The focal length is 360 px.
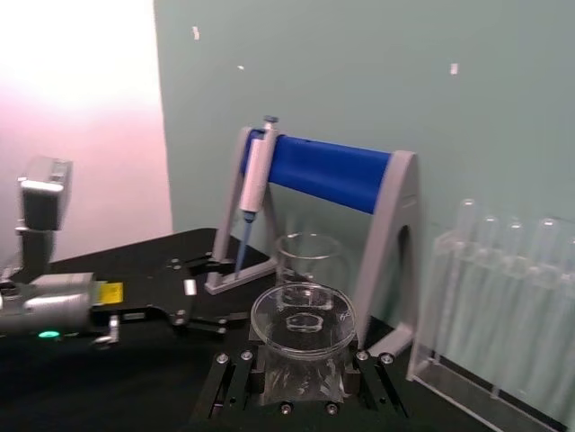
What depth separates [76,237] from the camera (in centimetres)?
96.6

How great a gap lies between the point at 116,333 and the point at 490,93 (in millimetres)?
441

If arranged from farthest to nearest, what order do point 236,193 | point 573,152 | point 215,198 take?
1. point 215,198
2. point 236,193
3. point 573,152

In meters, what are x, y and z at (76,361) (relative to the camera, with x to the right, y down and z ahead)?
(-0.259, 0.180, 0.435)

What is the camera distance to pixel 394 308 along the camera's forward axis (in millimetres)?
518

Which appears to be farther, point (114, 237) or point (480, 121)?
point (114, 237)

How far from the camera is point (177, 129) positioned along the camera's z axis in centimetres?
95.2

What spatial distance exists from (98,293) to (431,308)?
35.4 cm

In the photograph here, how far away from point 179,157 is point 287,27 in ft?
1.725

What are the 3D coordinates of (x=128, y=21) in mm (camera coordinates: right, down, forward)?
(-394, -491, 883)

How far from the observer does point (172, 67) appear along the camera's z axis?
90.3cm

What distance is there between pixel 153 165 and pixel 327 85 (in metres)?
0.669

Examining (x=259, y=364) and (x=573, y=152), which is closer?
(x=259, y=364)

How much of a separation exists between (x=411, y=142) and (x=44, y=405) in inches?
20.30

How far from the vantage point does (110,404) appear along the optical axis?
37.8 cm

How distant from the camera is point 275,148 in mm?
500

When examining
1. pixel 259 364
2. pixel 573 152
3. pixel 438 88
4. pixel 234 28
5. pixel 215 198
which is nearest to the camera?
pixel 259 364

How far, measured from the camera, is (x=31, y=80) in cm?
80.6

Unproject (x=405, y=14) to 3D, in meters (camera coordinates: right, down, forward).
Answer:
(0.144, -0.241, 0.419)

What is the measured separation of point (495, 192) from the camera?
38.2cm

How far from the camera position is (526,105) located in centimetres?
34.4

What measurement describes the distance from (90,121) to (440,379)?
3.095ft

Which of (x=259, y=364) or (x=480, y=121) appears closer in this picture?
(x=259, y=364)
